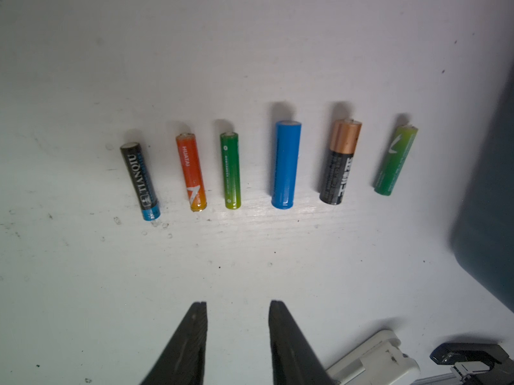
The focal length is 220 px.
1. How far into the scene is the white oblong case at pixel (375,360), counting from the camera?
236 millimetres
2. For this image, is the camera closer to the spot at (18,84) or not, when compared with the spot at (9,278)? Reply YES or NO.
YES
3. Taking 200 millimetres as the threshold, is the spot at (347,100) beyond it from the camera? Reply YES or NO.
NO
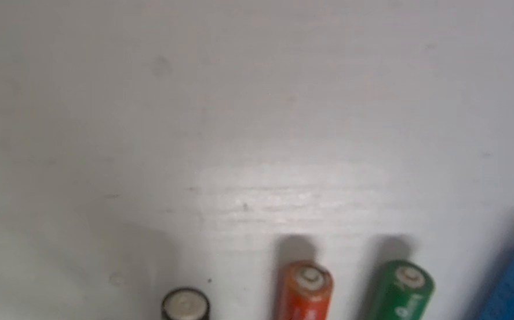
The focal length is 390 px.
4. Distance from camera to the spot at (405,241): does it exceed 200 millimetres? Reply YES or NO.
NO
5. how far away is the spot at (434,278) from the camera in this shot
104 millimetres
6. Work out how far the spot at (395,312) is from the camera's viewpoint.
93 millimetres
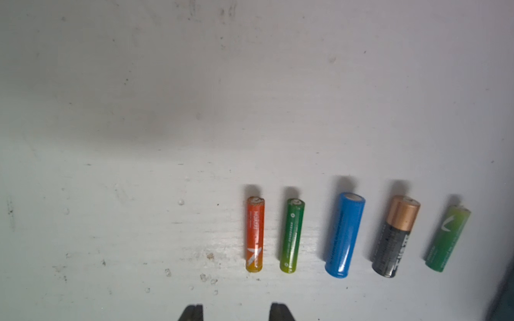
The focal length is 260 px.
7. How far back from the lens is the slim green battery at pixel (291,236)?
150 millimetres
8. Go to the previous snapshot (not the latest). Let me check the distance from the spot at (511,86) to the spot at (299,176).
41 millimetres
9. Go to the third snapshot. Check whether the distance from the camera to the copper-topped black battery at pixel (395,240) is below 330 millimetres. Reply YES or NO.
YES
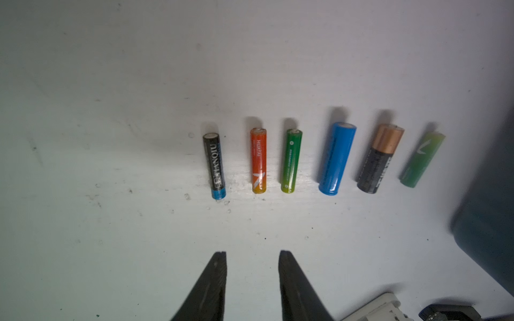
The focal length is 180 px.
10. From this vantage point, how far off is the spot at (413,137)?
136 millimetres
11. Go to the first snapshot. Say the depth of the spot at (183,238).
146 millimetres
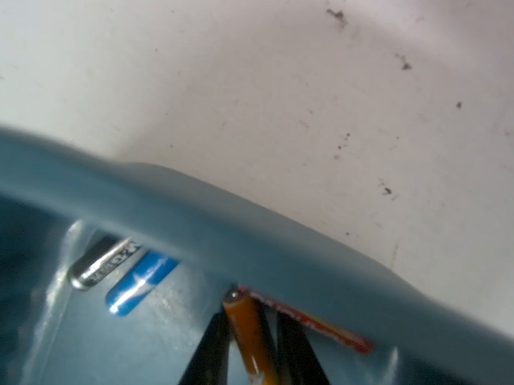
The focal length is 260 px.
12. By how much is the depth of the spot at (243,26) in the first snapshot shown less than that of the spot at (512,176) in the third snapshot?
77 millimetres
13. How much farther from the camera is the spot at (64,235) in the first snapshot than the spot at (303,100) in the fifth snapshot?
45 millimetres
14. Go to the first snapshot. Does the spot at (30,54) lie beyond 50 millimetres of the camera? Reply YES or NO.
YES
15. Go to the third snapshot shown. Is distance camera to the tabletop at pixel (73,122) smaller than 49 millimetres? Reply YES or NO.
NO
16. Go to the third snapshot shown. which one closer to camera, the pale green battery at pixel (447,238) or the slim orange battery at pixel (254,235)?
the slim orange battery
